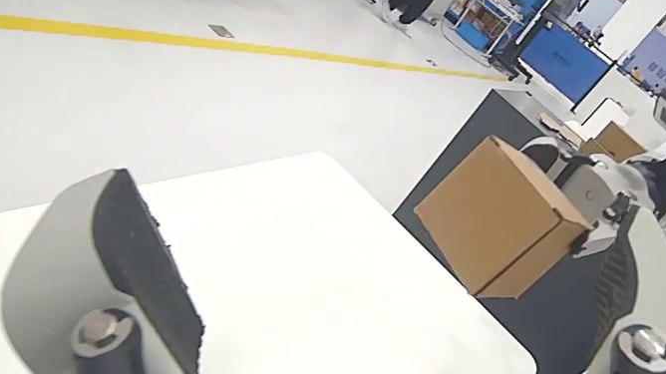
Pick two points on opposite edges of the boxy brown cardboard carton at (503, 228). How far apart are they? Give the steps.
True size ≈ 9.8 cm
Edges: (451, 171), (544, 273)
Size in the image = √((544 − 451)² + (273 − 171)²) = 138 px
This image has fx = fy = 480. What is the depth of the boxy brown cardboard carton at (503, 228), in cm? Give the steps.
Depth = focal length × true size ÷ size in the image = 480 × 9.8 ÷ 138 = 34.1 cm
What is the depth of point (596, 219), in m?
0.387
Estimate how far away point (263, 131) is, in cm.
223.0
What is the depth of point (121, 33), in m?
2.131
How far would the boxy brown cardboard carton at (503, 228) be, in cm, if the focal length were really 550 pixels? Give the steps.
Depth = focal length × true size ÷ size in the image = 550 × 9.8 ÷ 138 = 39.1 cm
